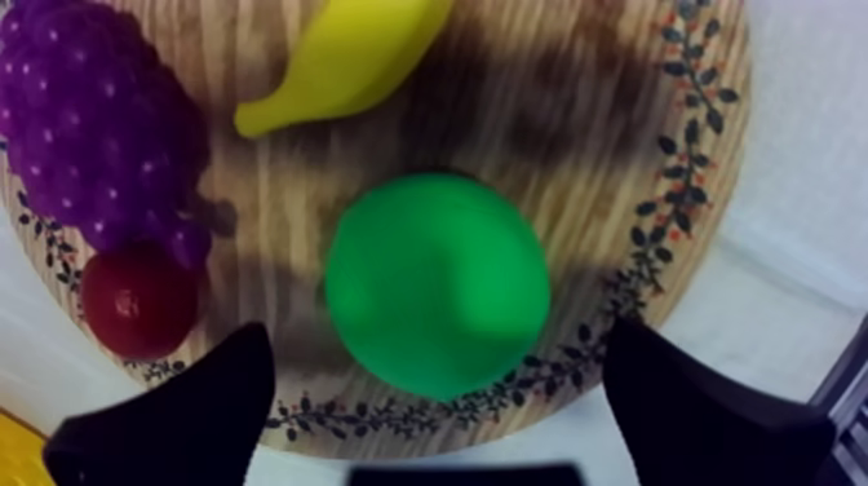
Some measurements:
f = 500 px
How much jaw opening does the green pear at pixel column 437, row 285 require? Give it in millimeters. About 65 millimeters.
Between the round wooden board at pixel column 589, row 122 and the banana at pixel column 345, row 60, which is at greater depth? The round wooden board is the more distant one.
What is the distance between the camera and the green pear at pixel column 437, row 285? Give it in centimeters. Estimated at 13.6 centimeters.
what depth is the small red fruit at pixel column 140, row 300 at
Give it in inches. The small red fruit at pixel column 140, row 300 sits about 6.2 inches away.
